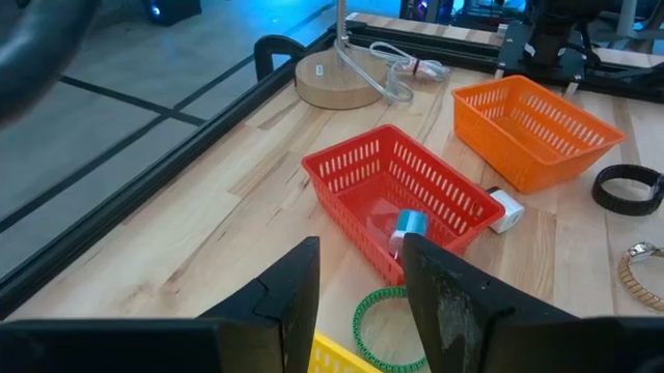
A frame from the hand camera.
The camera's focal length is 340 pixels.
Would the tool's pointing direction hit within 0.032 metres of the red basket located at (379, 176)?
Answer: No.
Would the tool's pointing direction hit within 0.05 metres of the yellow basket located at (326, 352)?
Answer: No.
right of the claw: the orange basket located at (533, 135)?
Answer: Yes.
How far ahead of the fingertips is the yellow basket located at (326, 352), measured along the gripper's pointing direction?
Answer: 0.06 metres.
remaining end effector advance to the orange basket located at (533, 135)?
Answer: 0.33 metres.
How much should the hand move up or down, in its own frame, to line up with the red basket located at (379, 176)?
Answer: Down 0.06 metres.
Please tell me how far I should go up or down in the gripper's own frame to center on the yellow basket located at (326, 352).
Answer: Down 0.11 metres.
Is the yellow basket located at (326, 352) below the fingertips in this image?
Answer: Yes.
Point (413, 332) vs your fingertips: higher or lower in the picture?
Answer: Lower.
